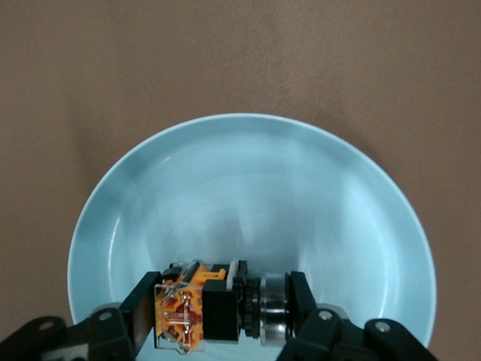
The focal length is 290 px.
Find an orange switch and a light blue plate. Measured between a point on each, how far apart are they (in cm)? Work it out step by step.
Orange switch: pixel (186, 307), depth ≈ 13.9 cm
Light blue plate: pixel (248, 181), depth ≈ 15.9 cm
Gap across the image ≈ 6.7 cm
Depth gap = 15.9 − 13.9 = 2.0 cm
Straight-line distance = √(gap across the image² + depth gap²) = √(6.7² + 2.0²) = 7.0 cm
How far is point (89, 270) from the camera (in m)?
0.162
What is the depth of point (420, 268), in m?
0.147
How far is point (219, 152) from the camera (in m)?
0.156
